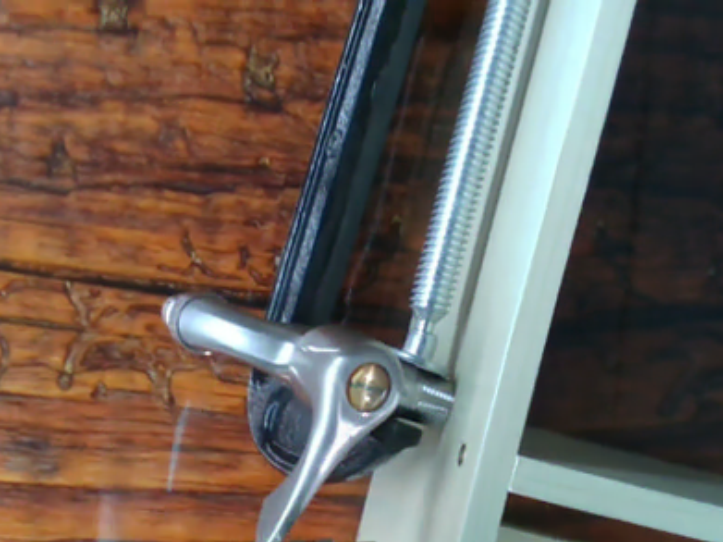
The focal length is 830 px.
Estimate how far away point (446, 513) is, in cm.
27.6
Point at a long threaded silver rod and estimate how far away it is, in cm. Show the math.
Pixel: (477, 137)
Edges: (442, 174), (488, 187)
Size in pixels = sqrt((488 - 442)^2 + (187 - 174)^2) = 48 px
Physical size: about 1.8 cm
Distance from the camera = focal length * physical size / size in pixels = 830 * 1.8 / 48 = 31.1 cm
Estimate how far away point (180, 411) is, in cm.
42.0
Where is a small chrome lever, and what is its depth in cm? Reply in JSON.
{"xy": [350, 376], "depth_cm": 24.4}
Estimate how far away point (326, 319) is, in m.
0.379
